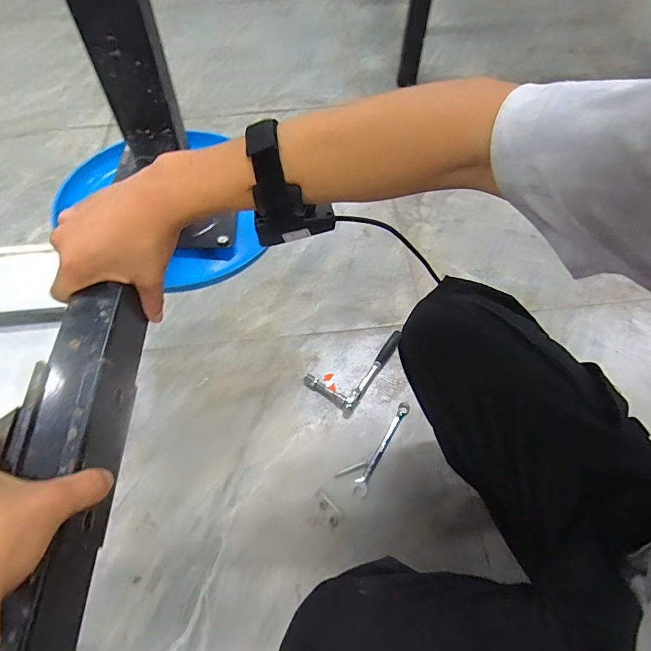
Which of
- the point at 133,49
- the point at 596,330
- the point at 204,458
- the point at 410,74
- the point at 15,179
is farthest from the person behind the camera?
the point at 410,74

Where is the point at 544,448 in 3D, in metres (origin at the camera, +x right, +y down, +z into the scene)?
(0.225, 0.126, 0.393)

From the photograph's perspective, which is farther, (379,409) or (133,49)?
(379,409)

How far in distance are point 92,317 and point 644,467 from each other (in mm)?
500

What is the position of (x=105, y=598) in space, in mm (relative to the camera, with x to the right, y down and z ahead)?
(-334, 414, 582)

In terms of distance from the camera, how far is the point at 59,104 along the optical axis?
48.88 inches

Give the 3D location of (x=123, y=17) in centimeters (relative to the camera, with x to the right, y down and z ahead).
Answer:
(-17.4, -26.6, 33.1)

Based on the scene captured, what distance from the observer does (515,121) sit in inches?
8.69

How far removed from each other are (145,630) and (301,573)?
0.235 meters

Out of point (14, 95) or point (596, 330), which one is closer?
point (596, 330)

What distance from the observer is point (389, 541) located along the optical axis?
24.20 inches

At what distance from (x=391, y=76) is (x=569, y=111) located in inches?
54.75

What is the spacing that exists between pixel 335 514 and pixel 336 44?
58.90 inches

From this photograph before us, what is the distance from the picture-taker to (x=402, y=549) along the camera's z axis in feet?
1.994

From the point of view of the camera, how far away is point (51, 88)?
130.4cm

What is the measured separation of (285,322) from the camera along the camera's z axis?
82.2 cm

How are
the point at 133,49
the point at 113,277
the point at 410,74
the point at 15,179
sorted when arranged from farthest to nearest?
1. the point at 410,74
2. the point at 15,179
3. the point at 133,49
4. the point at 113,277

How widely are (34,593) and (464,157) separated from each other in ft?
1.178

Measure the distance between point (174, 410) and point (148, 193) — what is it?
0.548m

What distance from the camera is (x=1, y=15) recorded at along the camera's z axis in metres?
1.478

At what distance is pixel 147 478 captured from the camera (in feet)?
2.216

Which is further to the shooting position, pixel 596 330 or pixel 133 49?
pixel 596 330

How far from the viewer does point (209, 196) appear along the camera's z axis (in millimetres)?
280
